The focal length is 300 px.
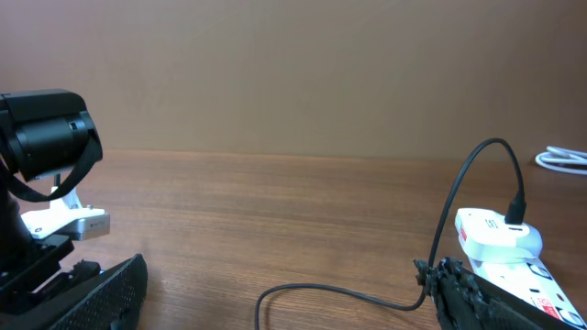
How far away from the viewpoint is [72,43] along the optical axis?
653 millimetres

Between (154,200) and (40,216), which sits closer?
(40,216)

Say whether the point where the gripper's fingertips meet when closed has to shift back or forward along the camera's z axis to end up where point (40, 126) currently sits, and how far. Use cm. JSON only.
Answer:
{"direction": "forward", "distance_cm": 12.5}

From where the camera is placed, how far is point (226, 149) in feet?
2.274

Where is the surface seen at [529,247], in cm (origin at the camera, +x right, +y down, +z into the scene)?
(23.8, 8.4, 29.3)

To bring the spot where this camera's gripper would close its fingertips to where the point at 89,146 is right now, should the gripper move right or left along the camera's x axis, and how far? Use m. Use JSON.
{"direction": "left", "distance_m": 0.166}

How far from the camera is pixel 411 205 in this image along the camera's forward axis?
0.457 meters

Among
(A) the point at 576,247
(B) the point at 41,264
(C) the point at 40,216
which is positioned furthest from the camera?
(A) the point at 576,247

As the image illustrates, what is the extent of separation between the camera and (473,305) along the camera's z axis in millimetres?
75

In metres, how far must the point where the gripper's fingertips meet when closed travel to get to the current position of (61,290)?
0.232

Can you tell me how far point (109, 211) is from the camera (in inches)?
19.10

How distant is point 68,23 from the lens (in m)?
0.634

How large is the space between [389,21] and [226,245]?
1.497 feet

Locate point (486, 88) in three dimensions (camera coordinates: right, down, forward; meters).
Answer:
(0.354, -0.137, 0.533)

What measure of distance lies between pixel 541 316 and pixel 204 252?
367 mm

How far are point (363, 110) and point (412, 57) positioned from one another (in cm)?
12.8

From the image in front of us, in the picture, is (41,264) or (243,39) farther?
(243,39)

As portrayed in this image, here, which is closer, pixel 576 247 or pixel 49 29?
pixel 576 247

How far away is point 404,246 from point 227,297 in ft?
0.730

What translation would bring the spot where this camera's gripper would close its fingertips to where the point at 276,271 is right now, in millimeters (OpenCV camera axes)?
(-16, 89, 248)

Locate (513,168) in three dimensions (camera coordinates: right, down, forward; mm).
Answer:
(419, 8, 555)

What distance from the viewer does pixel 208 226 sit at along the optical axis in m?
0.429

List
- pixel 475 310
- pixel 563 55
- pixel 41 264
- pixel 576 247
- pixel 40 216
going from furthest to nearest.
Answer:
pixel 563 55 > pixel 576 247 > pixel 40 216 > pixel 41 264 > pixel 475 310

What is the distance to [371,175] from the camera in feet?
1.826

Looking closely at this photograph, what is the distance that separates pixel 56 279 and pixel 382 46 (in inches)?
21.87

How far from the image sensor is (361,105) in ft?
1.933

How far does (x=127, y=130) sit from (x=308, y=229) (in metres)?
0.557
